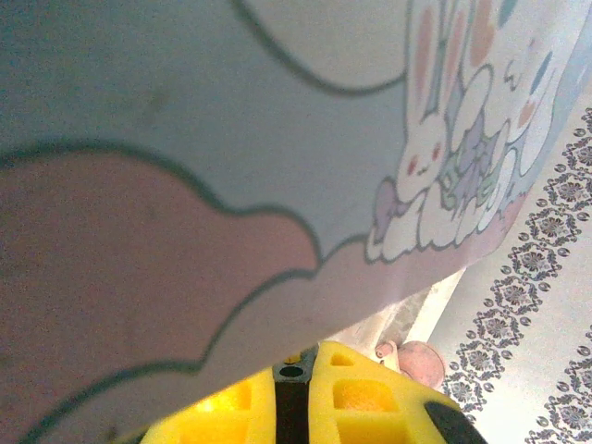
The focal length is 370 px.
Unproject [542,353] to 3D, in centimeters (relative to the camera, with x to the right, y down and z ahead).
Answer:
(37.6, 19.2, 53.5)

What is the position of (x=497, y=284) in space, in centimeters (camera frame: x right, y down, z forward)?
(33.4, 9.6, 58.2)

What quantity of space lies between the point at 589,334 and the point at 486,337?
132mm

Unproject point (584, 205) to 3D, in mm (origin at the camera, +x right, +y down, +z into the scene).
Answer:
(440, -29, 537)

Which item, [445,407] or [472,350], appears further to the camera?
[472,350]

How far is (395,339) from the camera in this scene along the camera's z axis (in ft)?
1.287

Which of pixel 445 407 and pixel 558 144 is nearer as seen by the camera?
pixel 445 407

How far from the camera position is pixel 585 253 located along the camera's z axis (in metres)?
0.527

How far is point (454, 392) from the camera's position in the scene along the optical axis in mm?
590

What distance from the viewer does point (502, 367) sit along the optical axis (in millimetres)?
559

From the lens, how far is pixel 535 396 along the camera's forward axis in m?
0.532

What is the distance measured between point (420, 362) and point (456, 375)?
10.91 inches

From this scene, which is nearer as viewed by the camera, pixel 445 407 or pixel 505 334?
pixel 445 407

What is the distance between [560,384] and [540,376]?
24 mm

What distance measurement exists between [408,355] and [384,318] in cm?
8.3

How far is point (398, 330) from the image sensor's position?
1.270ft

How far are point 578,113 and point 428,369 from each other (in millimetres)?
483

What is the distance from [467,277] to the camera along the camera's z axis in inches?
23.89

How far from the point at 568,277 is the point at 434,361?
30.8 centimetres

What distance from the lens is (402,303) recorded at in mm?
355

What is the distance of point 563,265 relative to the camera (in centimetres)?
53.9
